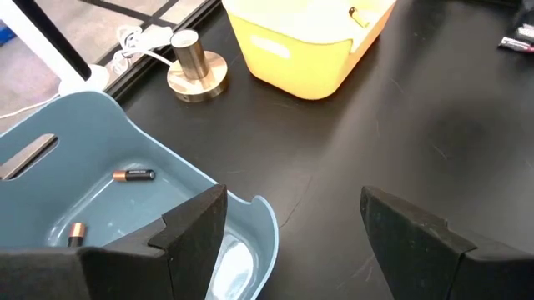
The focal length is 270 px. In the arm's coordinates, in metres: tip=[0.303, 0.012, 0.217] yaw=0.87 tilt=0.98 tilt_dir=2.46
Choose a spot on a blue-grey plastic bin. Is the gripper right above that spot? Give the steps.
Blue-grey plastic bin: at (125, 200)
Spot straight below the gripper: (288, 294)
Gap right in the picture ≈ -0.211 m
Gap up in the picture ≈ 0.112 m
Picture right, in the arm's axes = (cos(yaw), sin(yaw)) = (cos(0.87), sin(0.87)) = (0.645, 0.764)
Picture up, in the arm's axes = (-sin(yaw), cos(yaw)) = (-0.764, 0.645)
Move = gap right × picture right + gap up × picture up = -0.211 × (0.645, 0.764) + 0.112 × (-0.764, 0.645) = (-0.222, -0.089) m
New position = tip + move = (0.303, 0.012) + (-0.222, -0.089) = (0.081, -0.077) m
Distance to move = √((-0.222)² + (-0.089)²) = 0.239 m
Lined up (within 0.02 m)? 0.239 ≥ 0.02, so no
